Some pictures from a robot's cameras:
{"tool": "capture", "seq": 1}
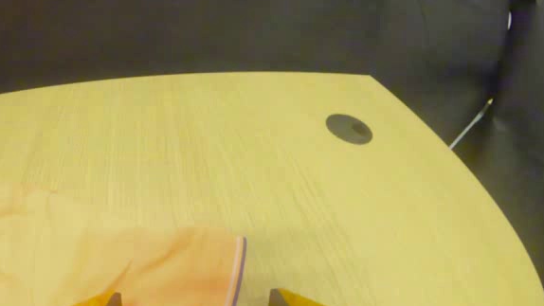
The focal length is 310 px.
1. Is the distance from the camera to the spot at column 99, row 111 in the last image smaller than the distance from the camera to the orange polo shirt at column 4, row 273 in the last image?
nope
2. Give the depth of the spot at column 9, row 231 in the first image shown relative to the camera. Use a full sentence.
Measured from the camera, the spot at column 9, row 231 in the first image shown is 5.4 inches away.
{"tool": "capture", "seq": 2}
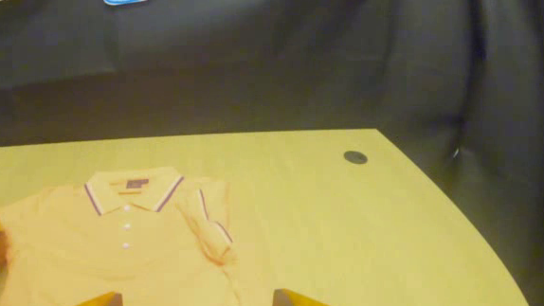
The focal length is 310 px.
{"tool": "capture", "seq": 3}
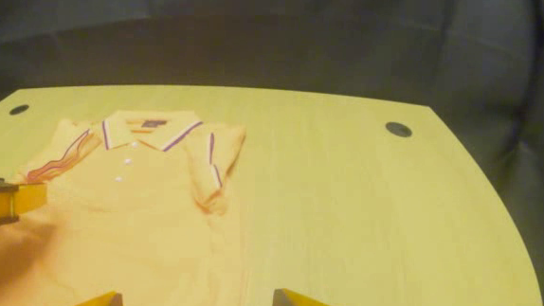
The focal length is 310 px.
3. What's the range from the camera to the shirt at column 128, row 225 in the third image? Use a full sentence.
Looking through the camera, the shirt at column 128, row 225 in the third image is about 11.7 inches away.
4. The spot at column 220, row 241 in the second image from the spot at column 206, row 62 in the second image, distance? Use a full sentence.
A straight line from the spot at column 220, row 241 in the second image to the spot at column 206, row 62 in the second image would be 17.6 inches long.
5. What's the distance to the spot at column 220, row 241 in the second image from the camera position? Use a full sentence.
The spot at column 220, row 241 in the second image appears at a camera distance of 14.2 inches.
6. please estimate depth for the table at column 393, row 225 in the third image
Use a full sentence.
The range from the camera to the table at column 393, row 225 in the third image is 13.3 inches.
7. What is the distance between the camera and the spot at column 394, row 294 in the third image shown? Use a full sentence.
In camera coordinates, the spot at column 394, row 294 in the third image shown has a depth of 10.2 inches.
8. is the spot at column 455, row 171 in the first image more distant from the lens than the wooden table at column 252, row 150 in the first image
yep
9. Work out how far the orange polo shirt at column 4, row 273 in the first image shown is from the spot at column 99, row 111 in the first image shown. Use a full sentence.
The distance separating the orange polo shirt at column 4, row 273 in the first image shown and the spot at column 99, row 111 in the first image shown is roughly 7.6 inches.
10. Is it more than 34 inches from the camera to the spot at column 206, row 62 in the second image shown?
nope
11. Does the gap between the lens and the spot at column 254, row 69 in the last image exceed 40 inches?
nope
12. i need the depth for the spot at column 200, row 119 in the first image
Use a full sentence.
Measured from the camera, the spot at column 200, row 119 in the first image is 10.8 inches away.
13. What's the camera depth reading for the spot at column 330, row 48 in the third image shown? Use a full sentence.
Relative to the camera, the spot at column 330, row 48 in the third image shown sits at a depth of 24.3 inches.
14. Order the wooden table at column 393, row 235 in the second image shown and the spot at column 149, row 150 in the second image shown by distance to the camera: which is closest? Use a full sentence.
Between the spot at column 149, row 150 in the second image shown and the wooden table at column 393, row 235 in the second image shown, the nearer to the camera turns out to be the wooden table at column 393, row 235 in the second image shown.
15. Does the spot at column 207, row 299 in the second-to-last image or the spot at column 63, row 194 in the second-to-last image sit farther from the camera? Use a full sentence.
When the spot at column 207, row 299 in the second-to-last image and the spot at column 63, row 194 in the second-to-last image are compared by camera distance, the farther is the spot at column 63, row 194 in the second-to-last image.
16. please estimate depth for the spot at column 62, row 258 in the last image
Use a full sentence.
The estimated depth of the spot at column 62, row 258 in the last image from the camera is 9.6 inches.
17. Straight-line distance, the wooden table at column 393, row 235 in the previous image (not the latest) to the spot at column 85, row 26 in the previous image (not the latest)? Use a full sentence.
The vector from the wooden table at column 393, row 235 in the previous image (not the latest) to the spot at column 85, row 26 in the previous image (not the latest) has a length of 29.8 inches.
